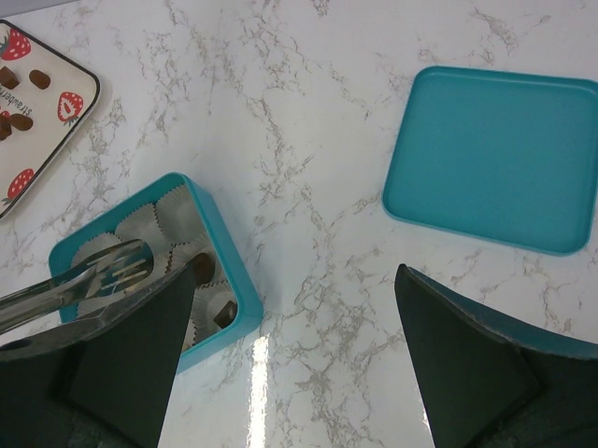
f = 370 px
[INFO] spatial distance the surface at 429,400 to the surface at 560,196: 32.1 centimeters.
[INFO] the surface at 429,400 compared to the surface at 278,43, nearer: The surface at 429,400.
[INFO] direct distance the surface at 278,43–the surface at 54,108: 35.9 centimeters.
